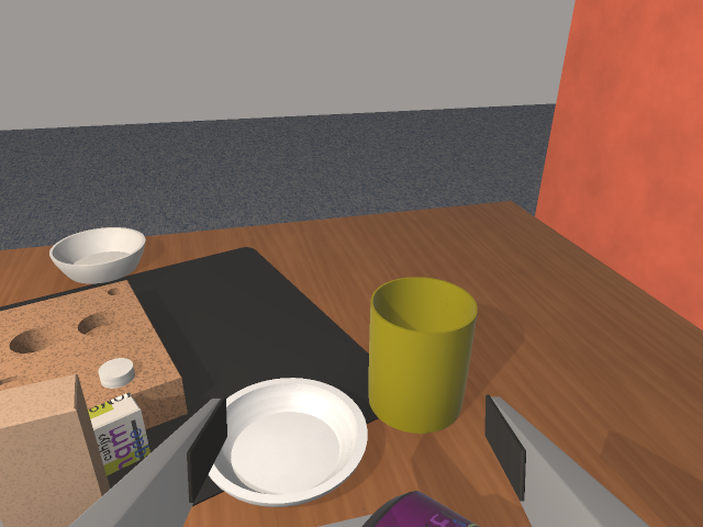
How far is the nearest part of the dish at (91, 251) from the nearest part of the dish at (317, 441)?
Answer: 205 millimetres
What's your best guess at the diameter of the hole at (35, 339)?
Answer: 29 millimetres
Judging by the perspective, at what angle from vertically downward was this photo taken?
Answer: 62°
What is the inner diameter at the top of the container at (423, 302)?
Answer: 59 millimetres
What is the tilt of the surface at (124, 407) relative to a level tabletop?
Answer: 1°
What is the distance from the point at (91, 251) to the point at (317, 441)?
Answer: 328 millimetres
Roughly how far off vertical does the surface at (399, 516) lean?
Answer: 78°
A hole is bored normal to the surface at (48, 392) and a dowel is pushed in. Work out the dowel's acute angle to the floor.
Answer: 90°
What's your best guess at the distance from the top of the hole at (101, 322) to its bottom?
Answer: 12 millimetres
